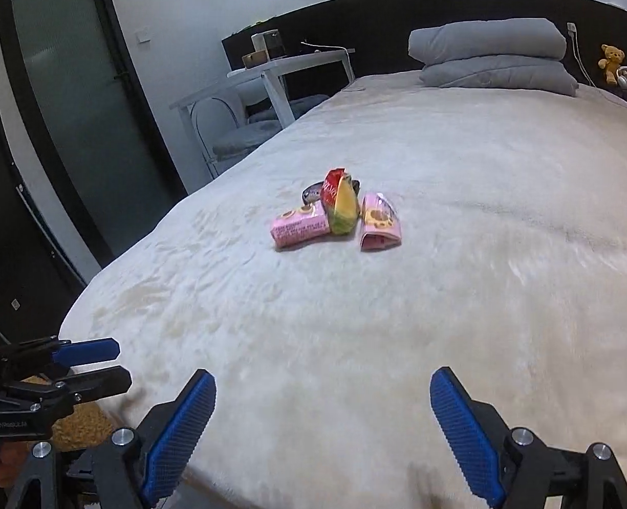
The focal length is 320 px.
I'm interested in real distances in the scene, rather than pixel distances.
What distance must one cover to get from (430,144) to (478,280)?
34.6cm

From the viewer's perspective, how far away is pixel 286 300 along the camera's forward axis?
0.284 meters

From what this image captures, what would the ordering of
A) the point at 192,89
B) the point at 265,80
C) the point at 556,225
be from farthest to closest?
1. the point at 192,89
2. the point at 265,80
3. the point at 556,225

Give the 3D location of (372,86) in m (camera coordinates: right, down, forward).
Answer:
(0.276, -0.817, 1.341)

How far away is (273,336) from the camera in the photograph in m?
0.253

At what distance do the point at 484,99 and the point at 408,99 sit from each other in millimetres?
253

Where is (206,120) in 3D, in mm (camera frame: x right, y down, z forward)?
(-583, -747, 1547)

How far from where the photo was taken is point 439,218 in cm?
31.5

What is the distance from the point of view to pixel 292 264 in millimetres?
324

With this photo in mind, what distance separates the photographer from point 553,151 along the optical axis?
38.7 centimetres

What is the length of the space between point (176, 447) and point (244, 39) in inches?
95.61

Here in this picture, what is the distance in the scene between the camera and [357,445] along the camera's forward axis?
0.168 m

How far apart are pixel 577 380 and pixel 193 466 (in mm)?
289

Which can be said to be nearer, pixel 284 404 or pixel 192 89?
pixel 284 404

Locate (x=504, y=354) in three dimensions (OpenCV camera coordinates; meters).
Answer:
(0.131, 0.065, 0.178)

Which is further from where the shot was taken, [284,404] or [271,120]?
[271,120]

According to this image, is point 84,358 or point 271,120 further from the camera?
point 271,120

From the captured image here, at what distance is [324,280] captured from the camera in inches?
11.41

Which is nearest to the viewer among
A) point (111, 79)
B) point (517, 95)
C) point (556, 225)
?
point (556, 225)

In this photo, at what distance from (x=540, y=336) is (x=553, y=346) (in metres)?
0.013

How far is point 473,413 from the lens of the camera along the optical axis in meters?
0.077

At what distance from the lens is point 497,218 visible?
28.9 centimetres

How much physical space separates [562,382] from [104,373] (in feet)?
0.970
